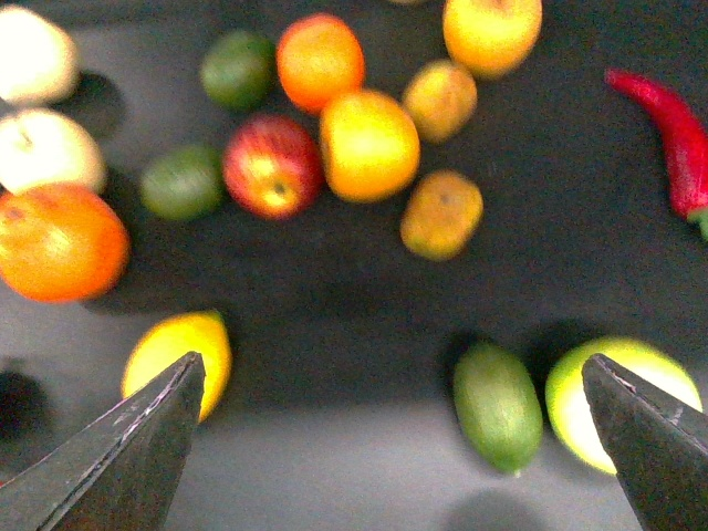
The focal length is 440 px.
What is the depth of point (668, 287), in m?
0.309
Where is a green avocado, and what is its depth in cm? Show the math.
Position in the image: (498, 406)
Edges: (476, 343), (518, 472)
Size in the image = √((518 − 476)² + (472 − 343)²) = 136 px
Actual size ≈ 7.8 cm
Depth = focal length × actual size ÷ size in the image = 440 × 7.8 ÷ 136 = 25.2 cm
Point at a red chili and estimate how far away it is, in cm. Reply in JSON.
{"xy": [674, 133], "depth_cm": 33.5}
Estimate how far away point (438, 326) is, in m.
0.321
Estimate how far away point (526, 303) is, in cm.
31.6
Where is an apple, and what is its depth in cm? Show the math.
Position in the image: (273, 166)
Edges: (244, 126), (300, 211)
Size in the image = √((300 − 244)² + (211 − 126)²) = 102 px
Actual size ≈ 7.3 cm
Depth = focal length × actual size ÷ size in the image = 440 × 7.3 ÷ 102 = 31.5 cm
